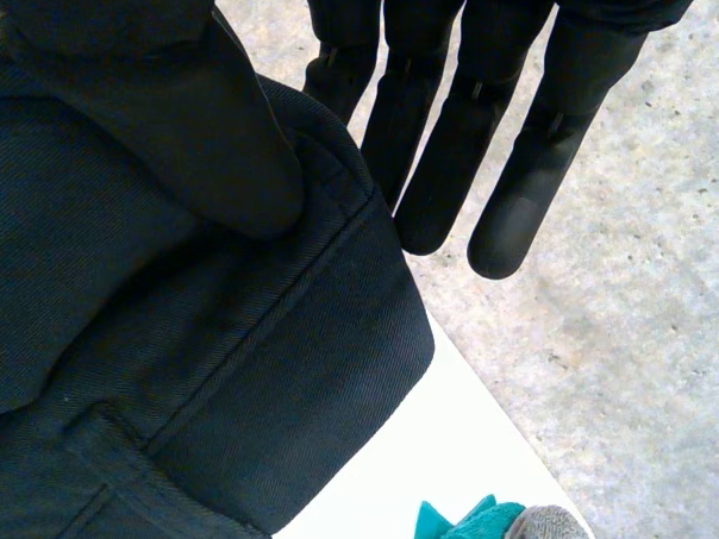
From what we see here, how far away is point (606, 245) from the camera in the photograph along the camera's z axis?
1.979 feet

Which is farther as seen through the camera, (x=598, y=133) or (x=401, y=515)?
(x=598, y=133)

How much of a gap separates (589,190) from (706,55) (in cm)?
19.0

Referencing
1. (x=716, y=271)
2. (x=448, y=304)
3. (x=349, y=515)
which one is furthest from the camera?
(x=448, y=304)

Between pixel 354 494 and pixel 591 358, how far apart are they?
0.414 metres

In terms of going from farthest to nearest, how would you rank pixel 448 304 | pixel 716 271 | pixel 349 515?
1. pixel 448 304
2. pixel 716 271
3. pixel 349 515

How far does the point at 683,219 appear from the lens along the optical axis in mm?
563

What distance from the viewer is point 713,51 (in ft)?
1.748

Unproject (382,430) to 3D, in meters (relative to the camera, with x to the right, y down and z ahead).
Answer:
(0.022, 0.149, 0.437)

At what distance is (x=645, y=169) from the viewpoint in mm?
575

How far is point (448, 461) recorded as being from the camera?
48.6 centimetres

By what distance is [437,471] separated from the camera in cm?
46.0

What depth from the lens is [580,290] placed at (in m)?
0.623

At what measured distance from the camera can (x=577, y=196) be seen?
61.2cm

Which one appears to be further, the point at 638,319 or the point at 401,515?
the point at 638,319

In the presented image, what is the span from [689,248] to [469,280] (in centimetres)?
27.0

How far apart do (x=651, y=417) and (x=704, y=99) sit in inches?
15.44

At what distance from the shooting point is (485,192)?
0.663 meters

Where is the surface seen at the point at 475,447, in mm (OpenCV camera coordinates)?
(135, 208, 548)

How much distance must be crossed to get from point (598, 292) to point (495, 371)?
0.179 metres

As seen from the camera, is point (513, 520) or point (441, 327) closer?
point (513, 520)

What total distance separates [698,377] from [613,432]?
4.88 inches

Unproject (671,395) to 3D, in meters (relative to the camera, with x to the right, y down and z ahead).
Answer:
(0.392, 0.158, 0.589)
